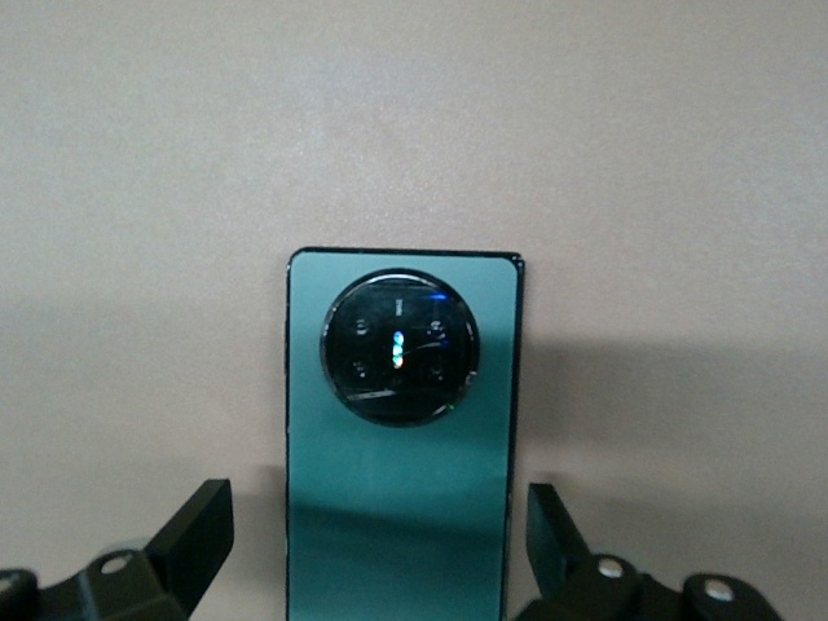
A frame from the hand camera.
Using the gripper's own axes, the move from the fingertips to the dark green phone at (403,441) is 1 centimeter right, 2 centimeters up and 1 centimeter back.
